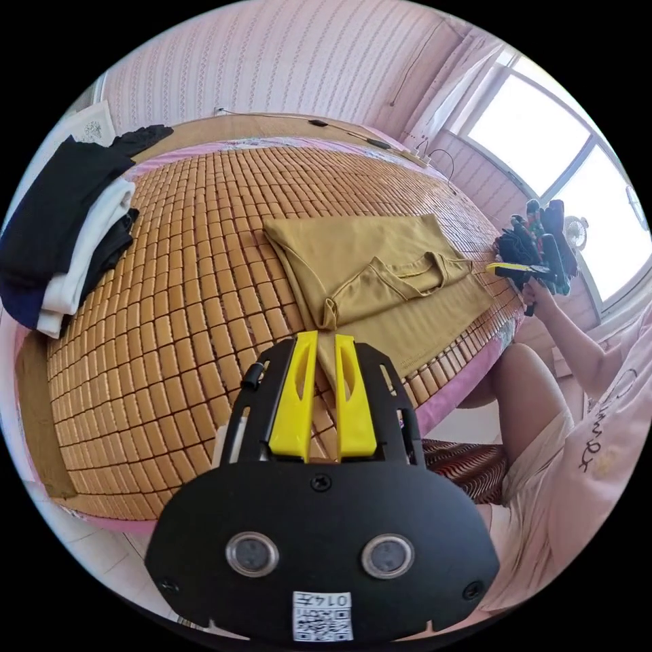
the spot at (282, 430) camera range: 6.6 cm
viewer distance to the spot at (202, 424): 19.6 cm
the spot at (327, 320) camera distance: 28.3 cm
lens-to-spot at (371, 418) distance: 7.1 cm
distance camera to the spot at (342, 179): 51.1 cm
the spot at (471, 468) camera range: 32.0 cm
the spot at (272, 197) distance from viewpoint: 38.2 cm
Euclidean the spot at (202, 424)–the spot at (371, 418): 23.6 cm
